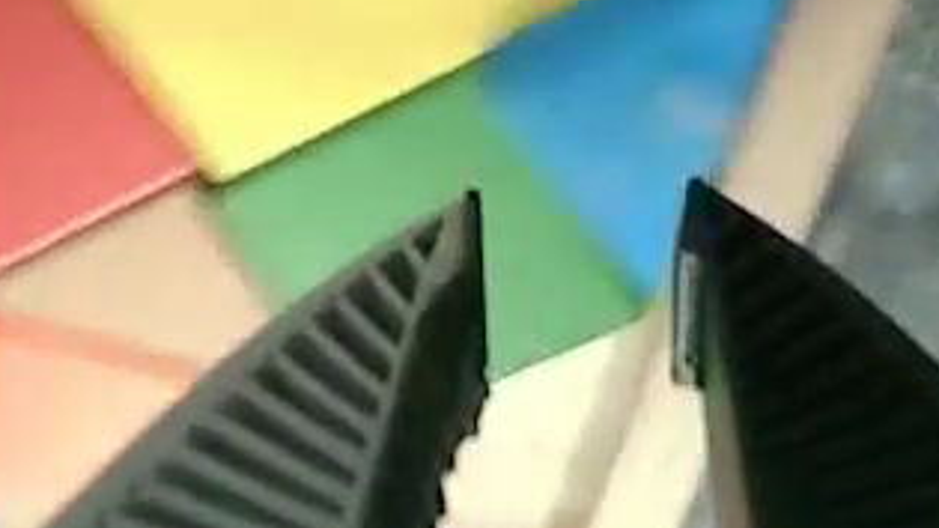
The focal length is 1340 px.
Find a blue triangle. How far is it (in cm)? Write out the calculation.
Pixel: (621, 93)
Endpoints: (555, 15), (741, 109)
Apparent span = √((741 − 555)² + (109 − 15)²) = 208 px
Real span ≈ 2.2 cm
Distance from the camera = focal length × real span ÷ apparent span = 1340 × 2.2 ÷ 208 = 14.2 cm
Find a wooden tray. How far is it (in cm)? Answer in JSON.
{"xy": [570, 496], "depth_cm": 17.4}
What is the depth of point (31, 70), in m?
0.14
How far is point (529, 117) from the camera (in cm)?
14.3
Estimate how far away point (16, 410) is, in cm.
16.6
